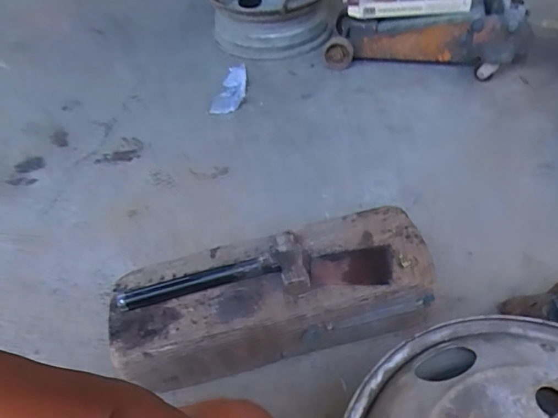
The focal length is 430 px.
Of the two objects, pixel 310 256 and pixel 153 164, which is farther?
pixel 153 164

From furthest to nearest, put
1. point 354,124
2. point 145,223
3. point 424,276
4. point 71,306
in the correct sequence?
point 354,124
point 145,223
point 71,306
point 424,276

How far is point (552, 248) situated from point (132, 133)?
101.3 centimetres

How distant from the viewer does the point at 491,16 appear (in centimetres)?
119.3

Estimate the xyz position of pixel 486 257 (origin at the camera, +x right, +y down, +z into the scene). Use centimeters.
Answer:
(41.3, 9.7, 86.1)

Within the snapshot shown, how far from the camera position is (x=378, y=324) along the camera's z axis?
0.696m

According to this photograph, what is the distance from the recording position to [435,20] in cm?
125.8

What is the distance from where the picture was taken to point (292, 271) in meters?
0.609

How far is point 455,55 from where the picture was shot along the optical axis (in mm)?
1267

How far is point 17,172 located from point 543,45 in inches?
59.58

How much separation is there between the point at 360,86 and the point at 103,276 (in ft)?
2.765

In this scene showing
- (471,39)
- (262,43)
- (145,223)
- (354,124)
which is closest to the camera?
(145,223)

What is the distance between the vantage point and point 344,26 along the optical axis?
4.433 feet

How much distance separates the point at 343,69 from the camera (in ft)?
4.361

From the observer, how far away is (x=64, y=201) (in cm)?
95.7

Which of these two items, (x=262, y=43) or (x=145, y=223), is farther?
(x=262, y=43)

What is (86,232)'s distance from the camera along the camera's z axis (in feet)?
3.002

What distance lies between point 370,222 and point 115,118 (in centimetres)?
79.0

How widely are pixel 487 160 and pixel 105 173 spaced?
92.7 cm

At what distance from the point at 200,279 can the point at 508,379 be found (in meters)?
0.413

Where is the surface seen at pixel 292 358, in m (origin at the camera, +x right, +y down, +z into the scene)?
(0.022, 0.248, 0.716)

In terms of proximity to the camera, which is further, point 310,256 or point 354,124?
point 354,124

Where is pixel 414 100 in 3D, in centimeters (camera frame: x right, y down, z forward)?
(37.9, -30.4, 121.1)
